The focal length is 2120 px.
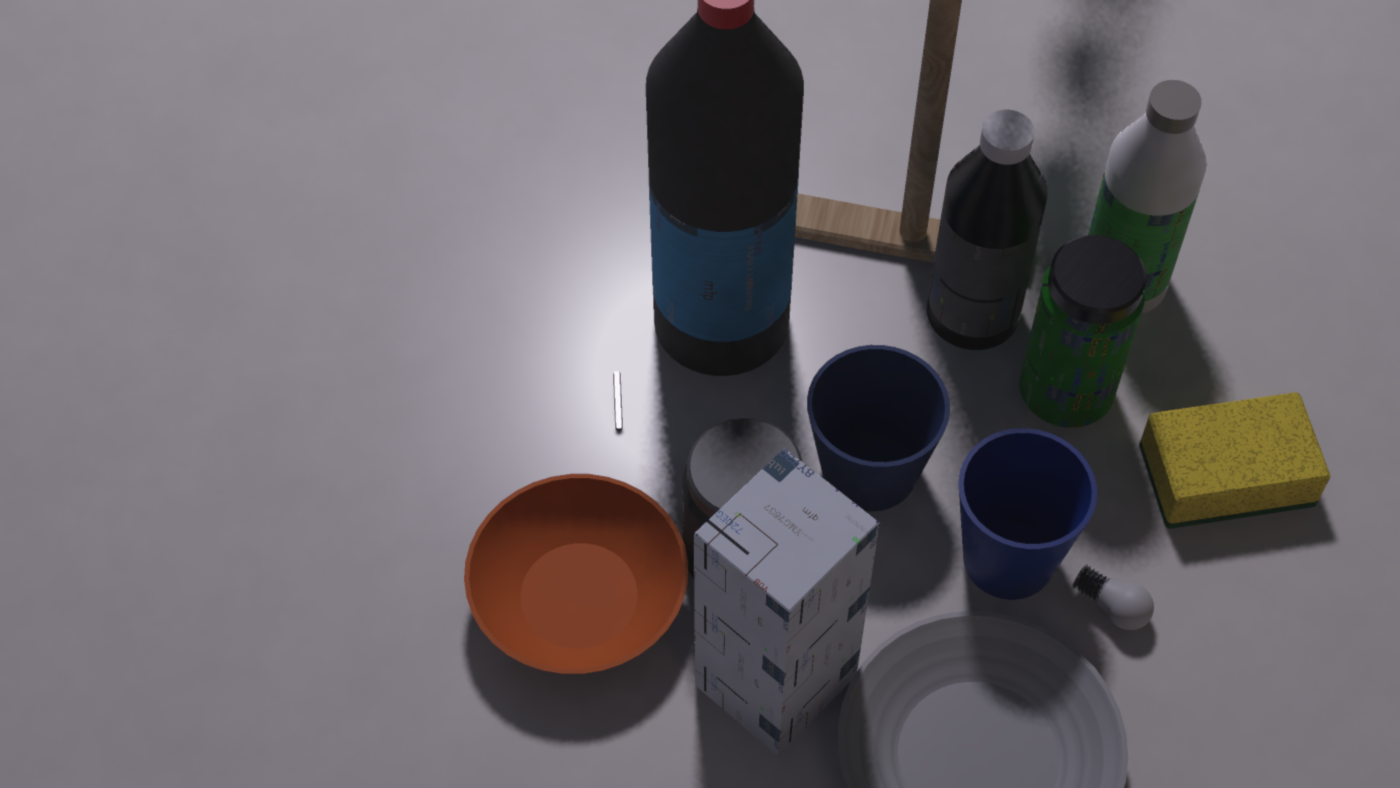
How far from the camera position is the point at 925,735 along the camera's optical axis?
1.22m

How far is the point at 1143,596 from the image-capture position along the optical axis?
123.8cm

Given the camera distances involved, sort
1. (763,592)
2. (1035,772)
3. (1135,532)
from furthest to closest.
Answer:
(1135,532) > (1035,772) > (763,592)

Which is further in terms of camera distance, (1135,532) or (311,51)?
(311,51)

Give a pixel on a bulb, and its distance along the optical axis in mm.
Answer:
[1117, 598], 1240 mm

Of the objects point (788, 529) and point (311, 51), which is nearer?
point (788, 529)

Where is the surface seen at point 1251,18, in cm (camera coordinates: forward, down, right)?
(150.7, -26.7, 39.2)

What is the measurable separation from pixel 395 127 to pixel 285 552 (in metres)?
0.33

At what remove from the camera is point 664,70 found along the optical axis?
1155mm

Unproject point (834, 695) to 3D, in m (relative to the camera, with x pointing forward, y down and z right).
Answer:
(1.228, 0.174, 0.078)

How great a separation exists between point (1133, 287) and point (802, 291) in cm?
24.3

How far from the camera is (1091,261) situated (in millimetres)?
1235

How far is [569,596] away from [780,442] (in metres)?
0.17

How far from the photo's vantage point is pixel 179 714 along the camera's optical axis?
122.8 centimetres

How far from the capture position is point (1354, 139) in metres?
1.45

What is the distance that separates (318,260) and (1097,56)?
558 mm

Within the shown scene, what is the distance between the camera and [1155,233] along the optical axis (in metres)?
1.30

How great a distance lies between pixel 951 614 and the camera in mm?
1234
